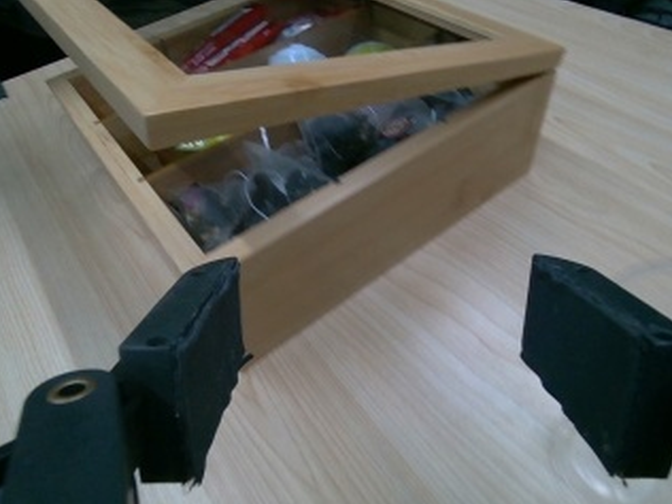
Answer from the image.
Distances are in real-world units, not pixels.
Q1. Length of the straight line joining the spot at column 439, row 430 and the spot at column 511, row 158? Answer in a sentence.
A1. The straight-line distance between the spot at column 439, row 430 and the spot at column 511, row 158 is 171 mm.

Q2. Is it the spot at column 666, row 271 or the spot at column 18, row 281 that's closer to the camera? Answer in a sentence.
A2. Of the spot at column 666, row 271 and the spot at column 18, row 281, the lower depth value goes to the spot at column 666, row 271.

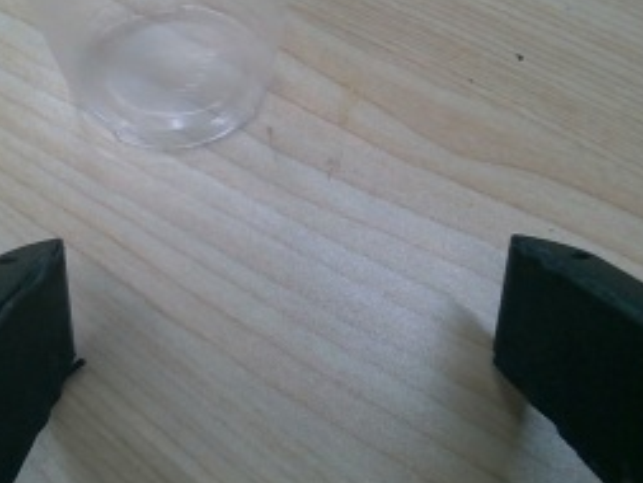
Q3. Length of the straight line joining the spot at column 392, row 49 and the spot at column 6, row 372? Answer in a sentence.
A3. The straight-line distance between the spot at column 392, row 49 and the spot at column 6, row 372 is 117 mm.

Q4. Is it the spot at column 527, row 207 or the spot at column 293, row 481 that's closer to the camera? Answer in a sentence.
A4. Of the spot at column 527, row 207 and the spot at column 293, row 481, the lower depth value goes to the spot at column 293, row 481.

